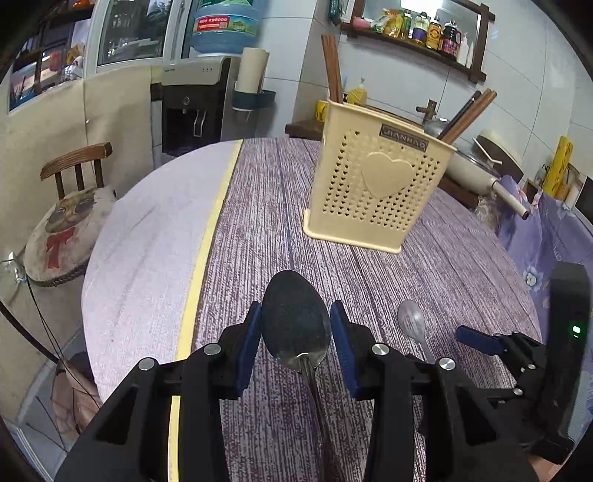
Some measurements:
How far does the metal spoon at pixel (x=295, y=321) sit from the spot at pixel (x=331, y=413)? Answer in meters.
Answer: Estimated: 0.087 m.
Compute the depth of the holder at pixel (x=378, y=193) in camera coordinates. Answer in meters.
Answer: Estimated at 0.224 m.
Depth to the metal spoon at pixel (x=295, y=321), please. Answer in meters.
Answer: I'd say 0.106 m.
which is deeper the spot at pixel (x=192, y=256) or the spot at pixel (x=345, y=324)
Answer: The spot at pixel (x=192, y=256), it's more distant.
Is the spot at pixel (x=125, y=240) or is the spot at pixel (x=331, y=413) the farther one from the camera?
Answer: The spot at pixel (x=125, y=240) is farther.
